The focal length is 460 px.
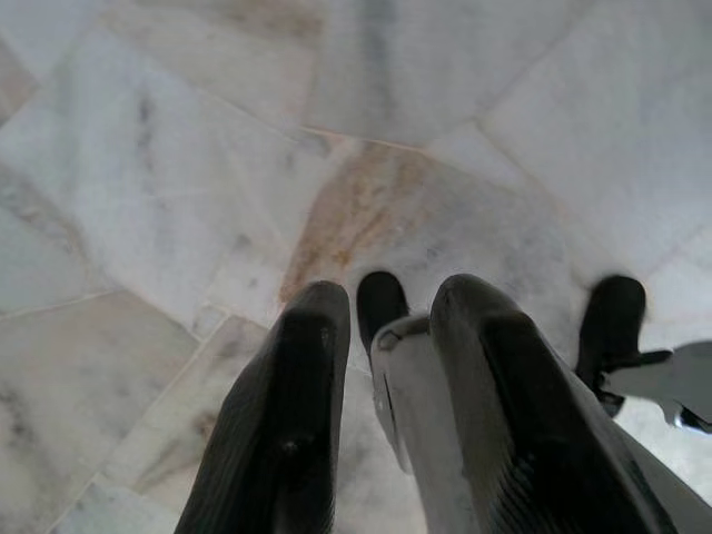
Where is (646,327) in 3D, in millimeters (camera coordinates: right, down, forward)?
(397, 84, 616)

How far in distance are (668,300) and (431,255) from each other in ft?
1.082

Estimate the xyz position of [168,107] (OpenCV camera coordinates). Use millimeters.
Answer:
(-281, -235, 661)

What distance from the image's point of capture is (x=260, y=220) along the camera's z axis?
2.144 ft

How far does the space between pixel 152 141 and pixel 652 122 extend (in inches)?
27.86

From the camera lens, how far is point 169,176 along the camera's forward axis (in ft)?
2.179

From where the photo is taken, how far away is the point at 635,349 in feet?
1.907

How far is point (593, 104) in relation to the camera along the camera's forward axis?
613 millimetres

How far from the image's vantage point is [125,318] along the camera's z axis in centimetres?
67.7

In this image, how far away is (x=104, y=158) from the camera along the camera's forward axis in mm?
672

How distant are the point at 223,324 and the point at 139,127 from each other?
318 millimetres

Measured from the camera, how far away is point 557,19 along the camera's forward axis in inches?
24.15

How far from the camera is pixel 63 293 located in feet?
2.243

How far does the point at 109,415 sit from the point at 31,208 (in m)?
0.338

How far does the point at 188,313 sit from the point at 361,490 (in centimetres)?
36.0

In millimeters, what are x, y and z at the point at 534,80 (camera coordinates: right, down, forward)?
(242, -257, 618)

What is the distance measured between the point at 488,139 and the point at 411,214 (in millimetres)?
149

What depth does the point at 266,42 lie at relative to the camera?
0.645m
